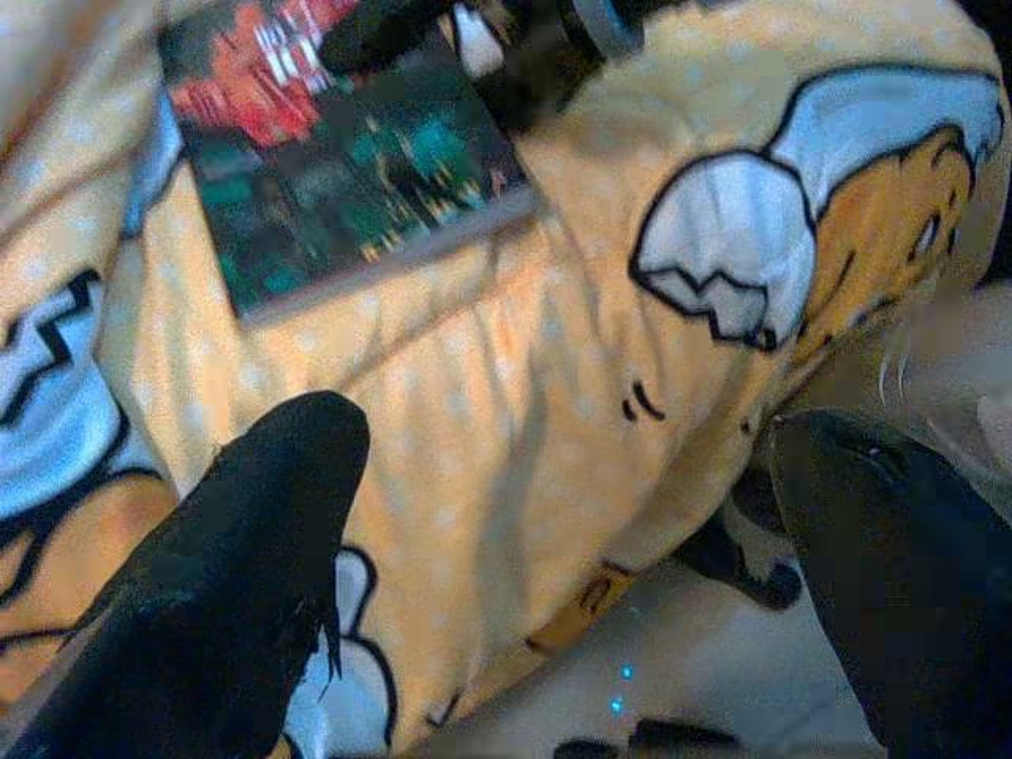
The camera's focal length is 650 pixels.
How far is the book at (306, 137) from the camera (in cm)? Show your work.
Actual size ~ 14.1 cm
Edges: (196, 176), (468, 80)
Size in the image = sqrt((468 - 196)**2 + (176 - 80)**2) = 288 px
Depth = focal length * actual size / size in the image = 650 * 14.1 / 288 = 31.8 cm
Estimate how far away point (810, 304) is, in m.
0.375
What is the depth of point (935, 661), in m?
0.066
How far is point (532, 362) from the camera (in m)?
0.302
